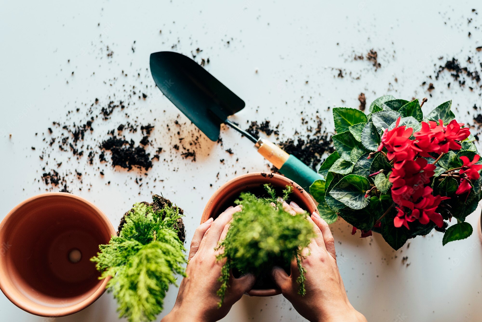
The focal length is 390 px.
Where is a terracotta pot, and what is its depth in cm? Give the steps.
Position in the image: (252, 184)
Opposite edges: (222, 185), (316, 212)
Size in the image = √((316 − 222)² + (212 − 185)²) = 98 px
Actual size ≈ 12.4 cm
Depth = focal length × actual size ÷ size in the image = 390 × 12.4 ÷ 98 = 49.3 cm
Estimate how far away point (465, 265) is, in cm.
59.3
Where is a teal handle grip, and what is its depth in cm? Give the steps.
Position in the image: (299, 172)
Opposite edges: (284, 163), (313, 181)
Size in the image = √((313 − 284)² + (181 − 163)²) = 34 px
Actual size ≈ 4.9 cm
Depth = focal length × actual size ÷ size in the image = 390 × 4.9 ÷ 34 = 56.2 cm
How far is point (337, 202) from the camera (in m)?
0.466
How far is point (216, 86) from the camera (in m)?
0.596
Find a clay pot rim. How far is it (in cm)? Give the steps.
Position in the image: (242, 179)
Opposite edges: (253, 172), (264, 295)
Size in the image = √((264 − 253)² + (295 − 172)²) = 123 px
Actual size ≈ 15.4 cm
Depth = focal length × actual size ÷ size in the image = 390 × 15.4 ÷ 123 = 48.8 cm
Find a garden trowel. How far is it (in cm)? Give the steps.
Position in the image: (217, 108)
Opposite edges: (150, 56), (311, 183)
Size in the image = √((311 − 150)² + (183 − 56)²) = 205 px
Actual size ≈ 30.9 cm
Depth = focal length × actual size ÷ size in the image = 390 × 30.9 ÷ 205 = 58.8 cm
